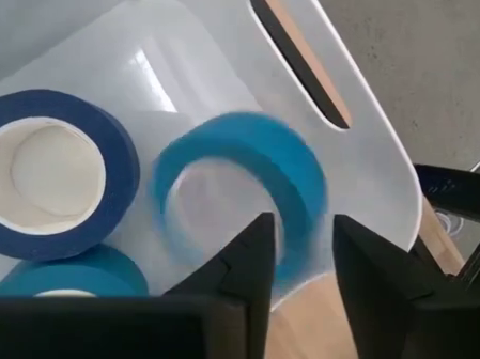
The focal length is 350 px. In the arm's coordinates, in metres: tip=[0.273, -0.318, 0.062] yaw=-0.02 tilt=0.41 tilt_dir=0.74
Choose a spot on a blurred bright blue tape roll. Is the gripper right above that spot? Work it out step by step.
Blurred bright blue tape roll: pixel (240, 192)
Spot straight below the gripper: (268, 203)
Gap right in the image: about -0.011 m
Gap up in the image: about 0.006 m
Image right, in the arm's axes = (cos(yaw), sin(yaw)) = (cos(-0.02), sin(-0.02)) = (1.000, -0.020)
Image up, in the arm's axes = (-sin(yaw), cos(yaw)) = (0.020, 1.000)
Move = gap right * image right + gap up * image up = -0.011 * (1.000, -0.020) + 0.006 * (0.020, 1.000) = (-0.011, 0.006) m
Goal = tip + move = (0.273, -0.318) + (-0.011, 0.006) = (0.262, -0.312) m
Distance to move = sqrt((-0.011)^2 + 0.006^2) = 0.013 m
Lined up (within 0.02 m)? 0.013 < 0.02, so yes
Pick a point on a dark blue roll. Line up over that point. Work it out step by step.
Dark blue roll: pixel (36, 172)
Spot straight below the gripper: (268, 203)
Gap right in the image: about -0.093 m
Gap up in the image: about 0.014 m
Image right, in the arm's axes = (cos(yaw), sin(yaw)) = (cos(-0.02), sin(-0.02)) = (1.000, -0.020)
Image up, in the arm's axes = (-sin(yaw), cos(yaw)) = (0.020, 1.000)
Move = gap right * image right + gap up * image up = -0.093 * (1.000, -0.020) + 0.014 * (0.020, 1.000) = (-0.093, 0.016) m
Goal = tip + move = (0.273, -0.318) + (-0.093, 0.016) = (0.180, -0.302) m
Distance to move = sqrt((-0.093)^2 + 0.016^2) = 0.094 m
Lined up already (within 0.02 m)? 0.094 >= 0.02, so no
